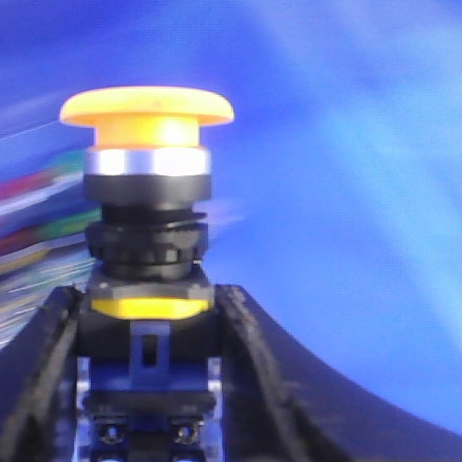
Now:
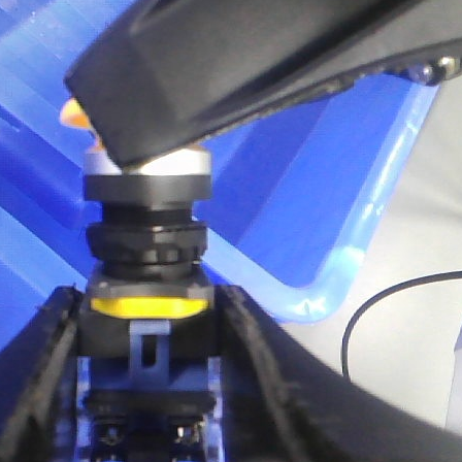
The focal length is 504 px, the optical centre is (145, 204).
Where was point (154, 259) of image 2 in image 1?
moved
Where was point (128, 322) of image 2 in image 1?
moved
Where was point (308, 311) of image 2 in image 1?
out of view
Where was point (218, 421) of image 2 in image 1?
moved
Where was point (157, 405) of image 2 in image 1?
moved
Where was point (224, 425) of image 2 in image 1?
moved
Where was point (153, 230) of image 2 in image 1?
moved
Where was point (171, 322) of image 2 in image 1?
moved
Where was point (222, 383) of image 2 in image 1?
moved
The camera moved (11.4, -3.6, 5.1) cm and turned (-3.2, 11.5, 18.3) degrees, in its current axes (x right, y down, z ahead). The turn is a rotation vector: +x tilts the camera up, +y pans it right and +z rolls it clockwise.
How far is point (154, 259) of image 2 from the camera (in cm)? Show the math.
Match in image 1: it moved, so can't triangulate
Depth by eye ≈ 9.8 cm
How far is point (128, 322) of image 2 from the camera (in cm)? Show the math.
Match in image 1: it moved, so can't triangulate
Depth by eye ≈ 9.8 cm
